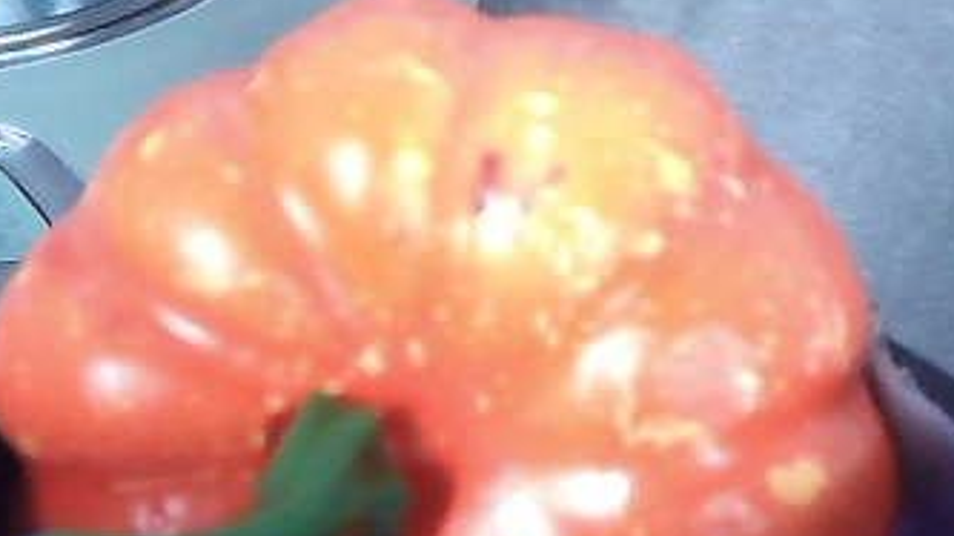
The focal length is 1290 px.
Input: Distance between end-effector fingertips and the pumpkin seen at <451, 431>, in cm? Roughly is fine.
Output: 3 centimeters
